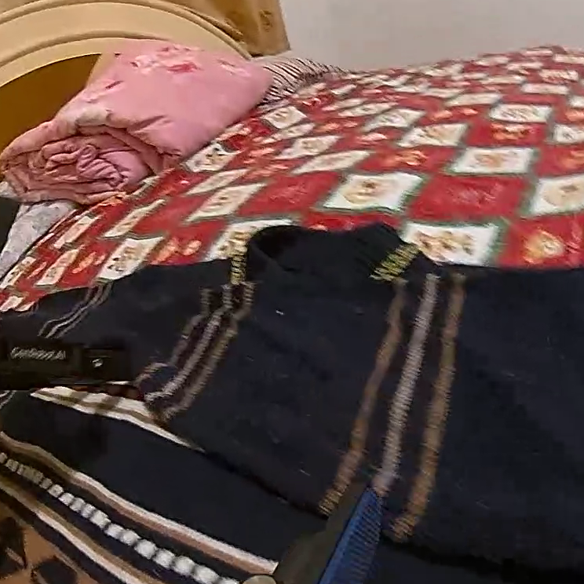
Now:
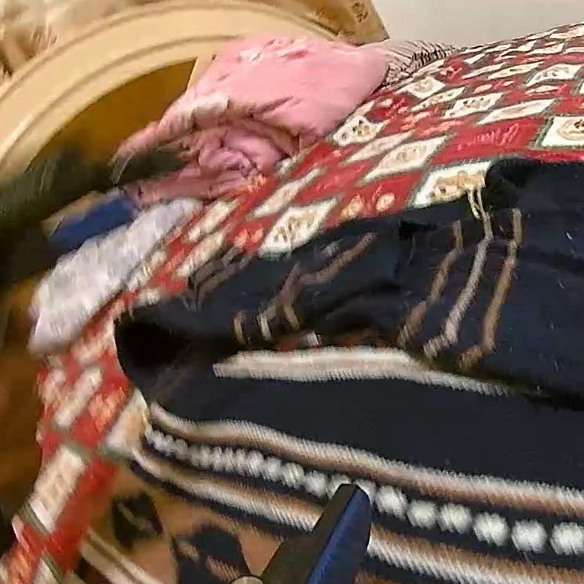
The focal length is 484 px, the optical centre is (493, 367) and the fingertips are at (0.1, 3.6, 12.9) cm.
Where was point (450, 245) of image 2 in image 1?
[198, 310]
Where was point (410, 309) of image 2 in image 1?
[148, 366]
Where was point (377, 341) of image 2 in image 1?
[129, 390]
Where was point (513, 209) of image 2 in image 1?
[249, 281]
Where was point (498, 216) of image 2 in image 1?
[235, 288]
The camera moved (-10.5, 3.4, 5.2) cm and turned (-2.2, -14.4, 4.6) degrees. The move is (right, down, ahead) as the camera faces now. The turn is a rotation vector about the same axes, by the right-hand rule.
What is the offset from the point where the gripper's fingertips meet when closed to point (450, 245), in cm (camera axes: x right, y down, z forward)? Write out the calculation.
In image 1: (198, 310)
Lens distortion: too large to triangulate
Depth: about 27.5 cm
Right of the camera: about -2.5 cm
Down from the camera: about -7.1 cm
From the fingertips = (right, down, depth) - fingertips = (-2.5, -7.1, 27.5) - (0.1, 3.6, 12.9) = (-2.6, -10.7, 14.6) cm
Between the fingers? no
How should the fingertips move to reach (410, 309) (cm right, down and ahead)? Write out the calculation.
In image 1: (148, 366)
Lens distortion: too large to triangulate
Depth: about 24.0 cm
Right of the camera = (x - centre x) * depth / focal length = (410 - 493) * 24.0 / 484 = -4.1 cm
Down from the camera = (y - centre y) * depth / focal length = (309 - 367) * 24.0 / 484 = -2.9 cm
From the fingertips = (right, down, depth) - fingertips = (-4.1, -2.9, 24.0) - (0.1, 3.6, 12.9) = (-4.2, -6.5, 11.1) cm
Between the fingers? no
